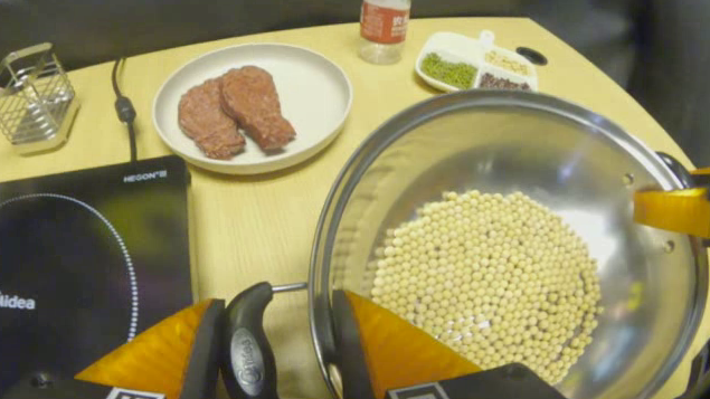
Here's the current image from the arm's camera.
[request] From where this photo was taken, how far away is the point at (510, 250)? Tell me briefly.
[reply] The depth is 25.0 centimeters.
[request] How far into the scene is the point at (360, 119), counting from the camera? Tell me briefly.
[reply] Roughly 37.6 centimeters.
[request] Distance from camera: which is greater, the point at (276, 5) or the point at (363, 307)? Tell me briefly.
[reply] The point at (276, 5), by depth.
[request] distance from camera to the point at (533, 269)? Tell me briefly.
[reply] Approximately 24.1 centimeters.
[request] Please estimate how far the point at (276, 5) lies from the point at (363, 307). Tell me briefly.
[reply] Estimated: 48.5 centimeters.
